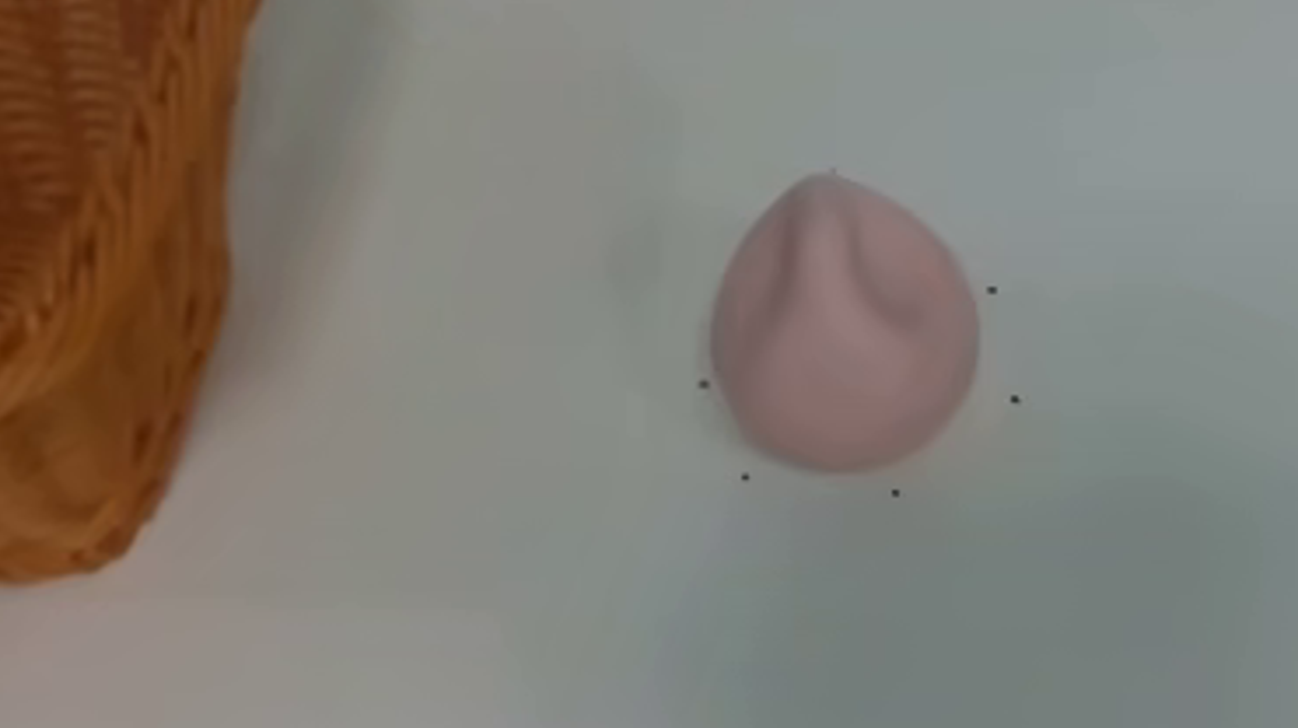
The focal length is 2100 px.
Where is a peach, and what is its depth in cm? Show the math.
Location: (844, 327)
Endpoints: (764, 454), (919, 221)
Span in pixels = √((919 − 764)² + (454 − 221)²) = 280 px
Actual span ≈ 6.6 cm
Depth = focal length × actual span ÷ span in pixels = 2100 × 6.6 ÷ 280 = 49.5 cm
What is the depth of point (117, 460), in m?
0.474
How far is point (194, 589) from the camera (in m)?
0.483
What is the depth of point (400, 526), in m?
0.490
